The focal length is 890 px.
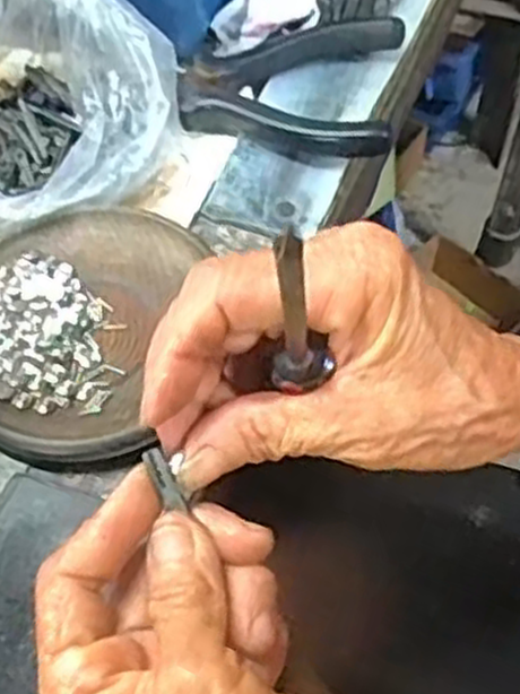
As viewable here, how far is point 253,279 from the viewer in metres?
0.228

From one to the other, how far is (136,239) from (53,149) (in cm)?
6.8

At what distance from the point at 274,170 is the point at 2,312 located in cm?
13.2

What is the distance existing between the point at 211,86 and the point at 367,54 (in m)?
0.075

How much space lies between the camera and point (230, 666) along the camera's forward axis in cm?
21.1

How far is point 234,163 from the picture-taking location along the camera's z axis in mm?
402

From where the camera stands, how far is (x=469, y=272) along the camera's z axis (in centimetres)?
112.7

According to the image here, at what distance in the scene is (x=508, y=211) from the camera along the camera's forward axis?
1042 millimetres

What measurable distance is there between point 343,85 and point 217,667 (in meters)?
0.300

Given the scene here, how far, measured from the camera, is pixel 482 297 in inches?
45.39

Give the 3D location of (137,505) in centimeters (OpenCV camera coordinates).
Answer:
(-3.4, 4.4, 24.4)

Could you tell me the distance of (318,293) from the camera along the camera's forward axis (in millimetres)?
232

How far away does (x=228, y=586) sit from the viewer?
0.245 meters

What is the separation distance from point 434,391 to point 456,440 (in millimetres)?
17

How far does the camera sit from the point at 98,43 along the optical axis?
16.17 inches

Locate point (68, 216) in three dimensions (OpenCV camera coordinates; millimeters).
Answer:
(-80, -53, 378)

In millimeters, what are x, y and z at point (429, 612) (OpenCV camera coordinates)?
(77, 120, 395)
